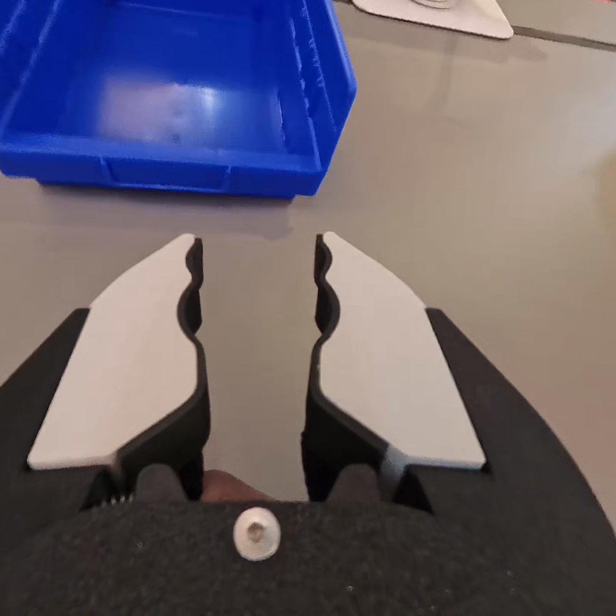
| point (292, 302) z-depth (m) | 0.254 |
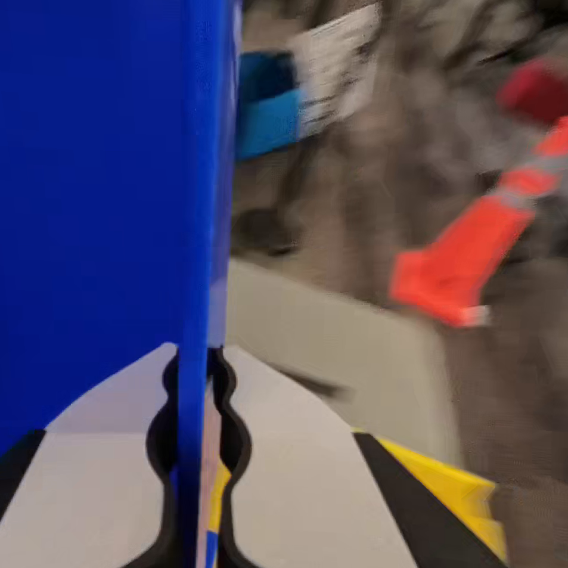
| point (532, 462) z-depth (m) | 1.617 |
